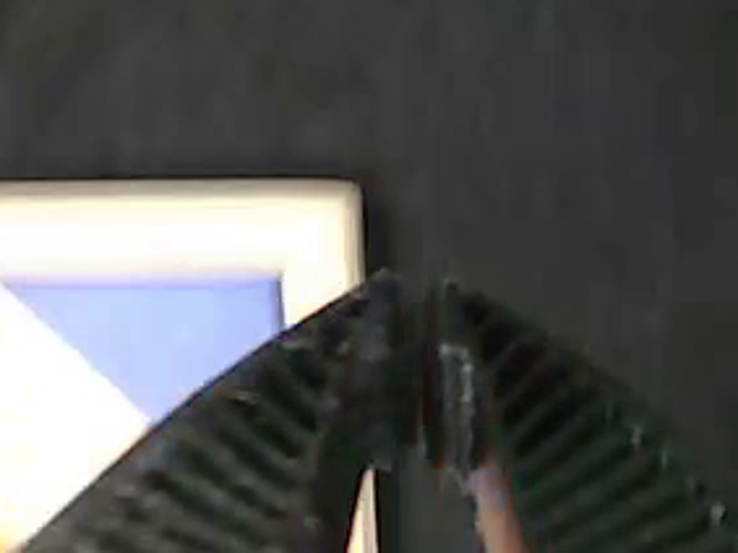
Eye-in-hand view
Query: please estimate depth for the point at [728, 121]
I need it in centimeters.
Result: About 17 cm.
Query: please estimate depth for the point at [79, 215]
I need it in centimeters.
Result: About 19 cm.
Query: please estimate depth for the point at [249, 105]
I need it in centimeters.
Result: About 18 cm.
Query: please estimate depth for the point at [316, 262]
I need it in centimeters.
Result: About 18 cm.
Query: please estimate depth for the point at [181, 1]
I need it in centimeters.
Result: About 18 cm.
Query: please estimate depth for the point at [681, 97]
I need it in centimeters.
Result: About 17 cm.
